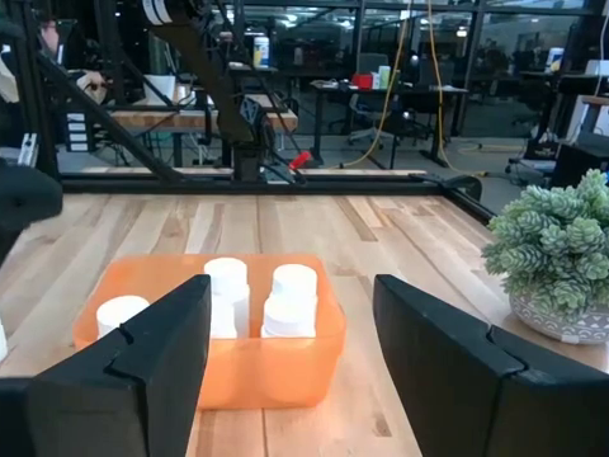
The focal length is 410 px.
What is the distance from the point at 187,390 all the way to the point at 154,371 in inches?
0.82

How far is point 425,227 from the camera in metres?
0.664

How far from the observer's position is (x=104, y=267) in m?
0.480

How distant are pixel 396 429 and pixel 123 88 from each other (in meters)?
2.023

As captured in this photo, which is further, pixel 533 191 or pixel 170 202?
pixel 170 202

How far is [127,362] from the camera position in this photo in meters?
0.062

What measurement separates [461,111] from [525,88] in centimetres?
60.4

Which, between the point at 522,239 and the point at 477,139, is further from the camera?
the point at 477,139

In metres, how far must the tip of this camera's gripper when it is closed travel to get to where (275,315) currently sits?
0.182

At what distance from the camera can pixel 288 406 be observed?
11.98 inches

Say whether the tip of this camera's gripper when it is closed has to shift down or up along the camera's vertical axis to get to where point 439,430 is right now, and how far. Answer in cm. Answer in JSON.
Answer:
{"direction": "down", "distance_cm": 1.9}

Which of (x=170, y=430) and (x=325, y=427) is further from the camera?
(x=325, y=427)

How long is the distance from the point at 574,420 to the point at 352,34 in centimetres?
413.0

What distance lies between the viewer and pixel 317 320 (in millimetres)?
311

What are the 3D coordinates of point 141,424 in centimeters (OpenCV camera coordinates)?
(-2.5, 3.0, 6.1)

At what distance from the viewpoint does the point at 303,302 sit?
288 millimetres

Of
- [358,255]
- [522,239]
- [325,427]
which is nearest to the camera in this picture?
[325,427]

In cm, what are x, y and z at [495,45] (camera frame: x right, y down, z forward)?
(172.9, -167.5, 393.1)

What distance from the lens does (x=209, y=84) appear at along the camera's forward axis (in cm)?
58.8

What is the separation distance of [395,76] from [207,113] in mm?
2350

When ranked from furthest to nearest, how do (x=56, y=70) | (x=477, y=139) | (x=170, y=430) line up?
1. (x=477, y=139)
2. (x=56, y=70)
3. (x=170, y=430)

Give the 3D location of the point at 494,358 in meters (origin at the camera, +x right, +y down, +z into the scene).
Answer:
(0.028, 0.020, 0.065)

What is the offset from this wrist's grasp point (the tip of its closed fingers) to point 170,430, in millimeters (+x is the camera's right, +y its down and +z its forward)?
(-24, 19, -36)

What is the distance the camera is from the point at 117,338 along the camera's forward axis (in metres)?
0.070

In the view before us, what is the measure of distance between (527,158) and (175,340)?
452.1 cm

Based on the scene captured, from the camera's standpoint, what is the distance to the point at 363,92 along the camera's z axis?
3.528m

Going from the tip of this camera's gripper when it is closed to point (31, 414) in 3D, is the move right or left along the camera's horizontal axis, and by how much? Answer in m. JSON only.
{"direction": "left", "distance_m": 0.025}
